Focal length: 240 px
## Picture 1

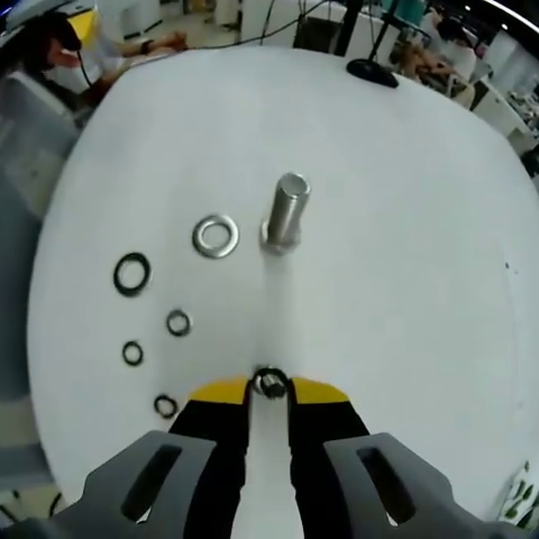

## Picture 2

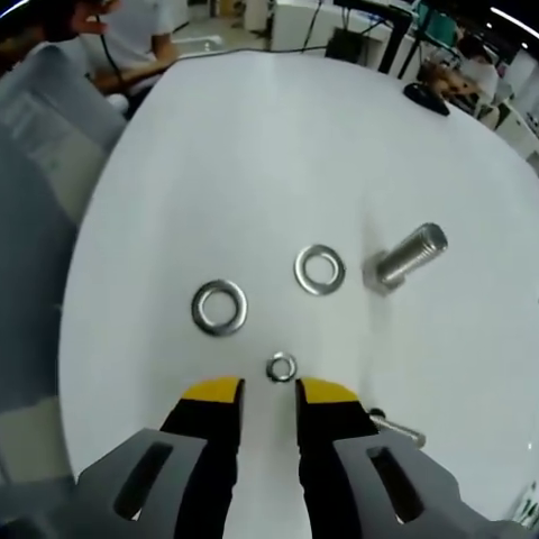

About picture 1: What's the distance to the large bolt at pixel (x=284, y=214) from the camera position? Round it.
14 cm
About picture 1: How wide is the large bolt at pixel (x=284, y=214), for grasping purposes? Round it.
2 cm
